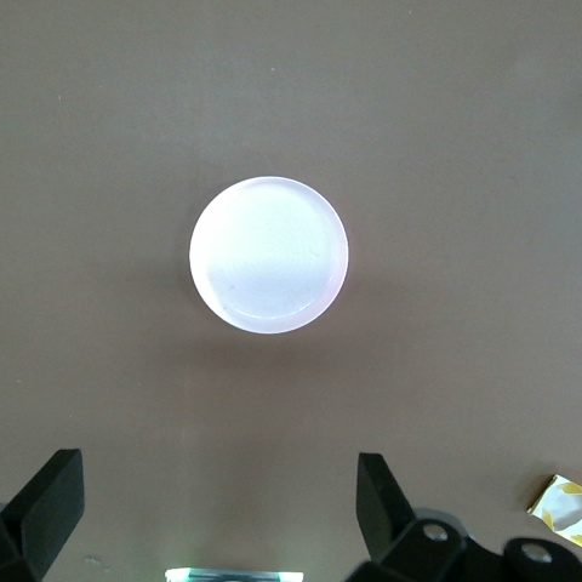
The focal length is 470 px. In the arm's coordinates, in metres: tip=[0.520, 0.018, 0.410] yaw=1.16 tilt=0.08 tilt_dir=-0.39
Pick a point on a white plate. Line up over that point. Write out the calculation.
White plate: at (269, 251)
Where the gripper would land: (241, 275)
Offset right in the picture ≈ 0.034 m
Offset up in the picture ≈ 0.029 m
Picture right, in the arm's axes = (cos(yaw), sin(yaw)) = (cos(1.16), sin(1.16)) = (0.399, 0.917)
Picture up, in the arm's axes = (-sin(yaw), cos(yaw)) = (-0.917, 0.399)
Move = offset right · picture right + offset up · picture up = 0.034 · (0.399, 0.917) + 0.029 · (-0.917, 0.399) = (-0.013, 0.043) m
Target = tip + move = (0.520, 0.018) + (-0.013, 0.043) = (0.507, 0.061) m
Length of the move = √((-0.013)² + 0.043²) = 0.045 m
Lined up to begin with (within 0.02 m)? 0.045 ≥ 0.02, so no
